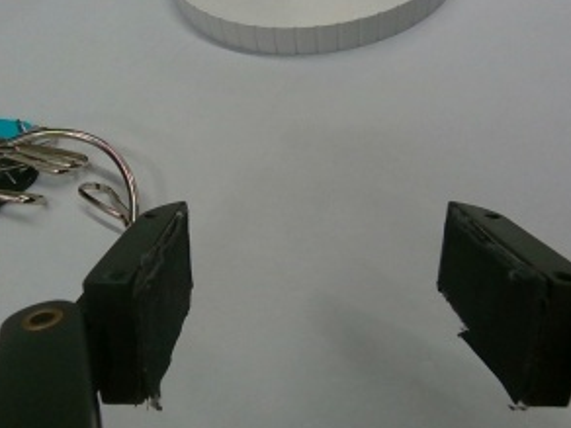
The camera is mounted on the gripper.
Along the camera's viewing axis, point (272, 98) is 19.9 cm out.
Between point (489, 129) and point (40, 317), the one that lies farther from the camera is point (489, 129).
Straight-line distance, point (472, 356) to point (272, 98): 13.5 cm.
The distance from the camera to point (472, 356) is 13.4 cm.
Measured from the camera, the closer of point (444, 172) and point (568, 18) is point (444, 172).
The real-world distance between point (40, 317) and point (528, 6) is approximately 24.9 cm.
Point (528, 6) lies at roughly 21.3 cm from the camera.
